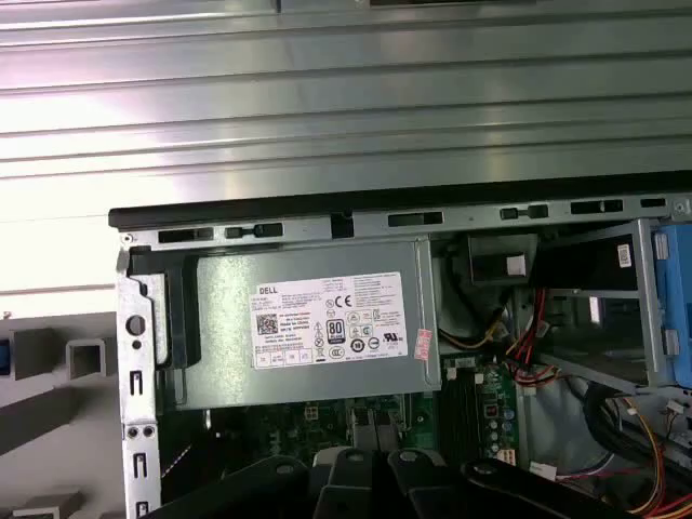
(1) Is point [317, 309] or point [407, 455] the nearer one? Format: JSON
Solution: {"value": "point [407, 455]"}
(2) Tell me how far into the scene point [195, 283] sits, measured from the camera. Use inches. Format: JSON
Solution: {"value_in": 8.4}
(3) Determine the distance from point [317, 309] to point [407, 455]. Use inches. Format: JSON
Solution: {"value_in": 4.4}
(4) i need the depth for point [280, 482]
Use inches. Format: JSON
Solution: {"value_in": 3.8}
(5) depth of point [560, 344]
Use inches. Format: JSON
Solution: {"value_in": 13.5}
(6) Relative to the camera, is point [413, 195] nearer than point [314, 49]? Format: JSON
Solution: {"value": true}
